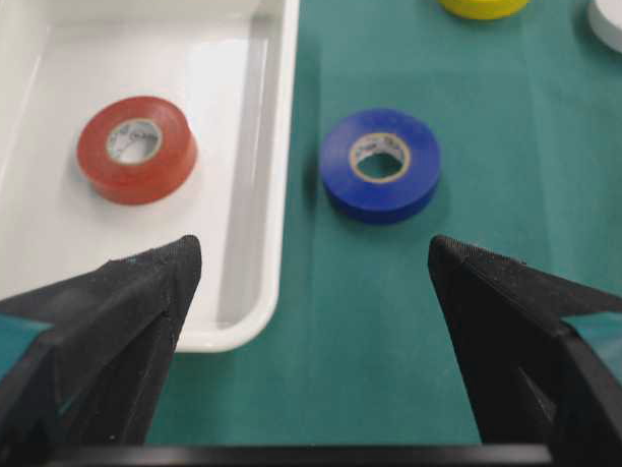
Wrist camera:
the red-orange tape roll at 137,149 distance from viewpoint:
43 cm
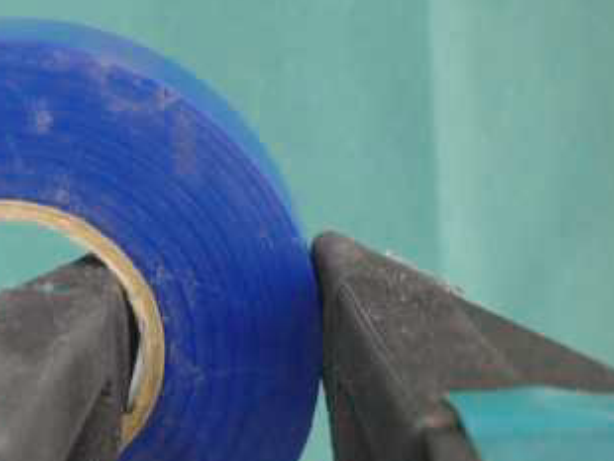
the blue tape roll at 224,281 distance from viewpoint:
14 cm
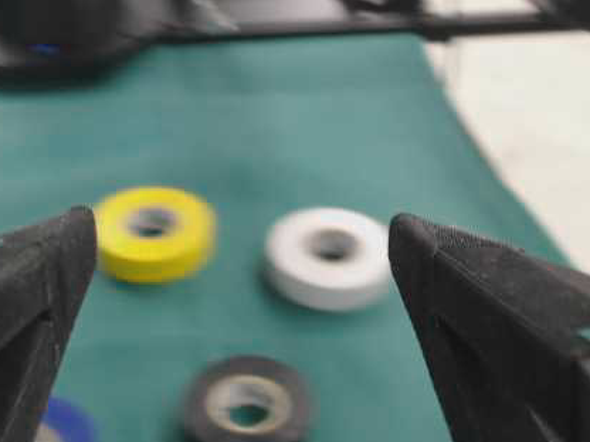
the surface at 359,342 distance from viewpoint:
53 cm
